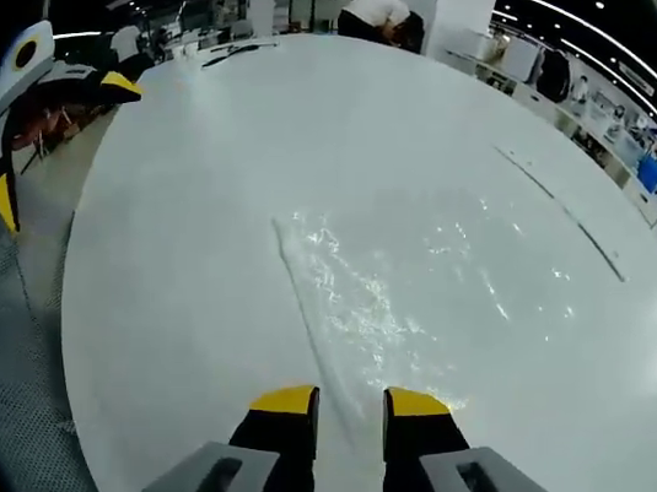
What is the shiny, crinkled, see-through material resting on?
It is lying on the white tabletop.
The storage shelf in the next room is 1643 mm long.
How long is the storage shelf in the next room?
1643 mm
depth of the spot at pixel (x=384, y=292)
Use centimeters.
16.4 centimeters
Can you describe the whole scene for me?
A gripper with black and yellow fingertips reaches over a large white table, where a clear, crinkled, glossy sheet reflects the light. A thin dark strip lies to the right, and part of another black and yellow gripper shows at the upper left. In the background, people and cluttered counters can be seen in a room with long ceiling lights.
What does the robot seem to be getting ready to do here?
Possibly handle the clear, shiny sheet
